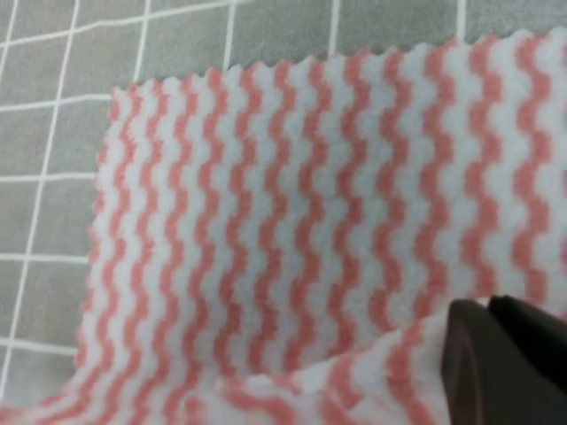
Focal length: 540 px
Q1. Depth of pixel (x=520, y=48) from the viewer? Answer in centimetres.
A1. 18.0cm.

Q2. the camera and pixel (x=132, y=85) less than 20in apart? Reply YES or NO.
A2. YES.

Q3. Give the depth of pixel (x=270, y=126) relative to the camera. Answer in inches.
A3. 8.3in.

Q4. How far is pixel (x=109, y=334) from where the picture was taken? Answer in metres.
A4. 0.221m.

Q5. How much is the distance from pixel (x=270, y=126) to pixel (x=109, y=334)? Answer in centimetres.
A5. 10.7cm.

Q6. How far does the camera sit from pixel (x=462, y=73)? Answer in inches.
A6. 7.3in.

